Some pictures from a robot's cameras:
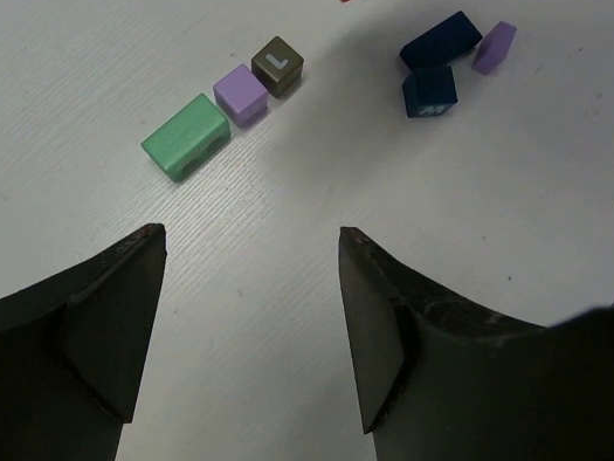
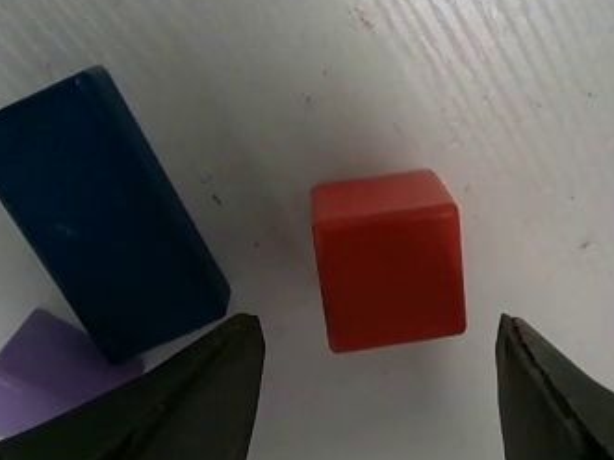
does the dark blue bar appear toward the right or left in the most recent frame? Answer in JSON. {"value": "left"}
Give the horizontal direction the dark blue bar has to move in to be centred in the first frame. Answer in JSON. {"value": "left"}
